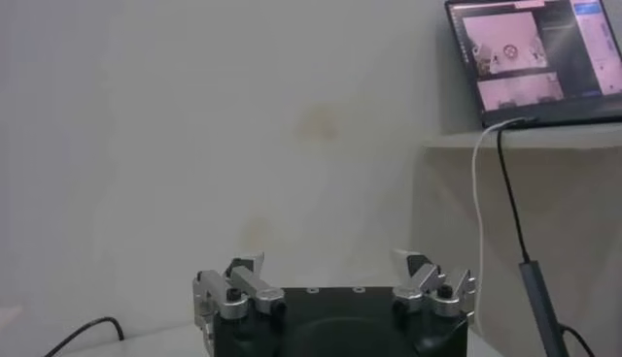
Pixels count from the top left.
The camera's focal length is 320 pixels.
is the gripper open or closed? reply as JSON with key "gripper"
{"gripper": "open"}

What is the distance between the camera and the spot at (21, 34)? Answer in a sentence.
That's 48.0 centimetres.

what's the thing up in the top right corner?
It's a screen that's switched on, likely a laptop, sitting on a white shelf.

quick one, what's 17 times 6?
17 times 6 is 102.

Which has the larger distance to the camera, the spot at (562, 260) or the lit laptop @ (535, 57)? Tell me briefly.
The spot at (562, 260).

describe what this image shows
A black gripper with two metal-linked fingers faces a plain, slightly stained pale wall, with a lit screen on a shelf at the right and some cables hanging or lying nearby.

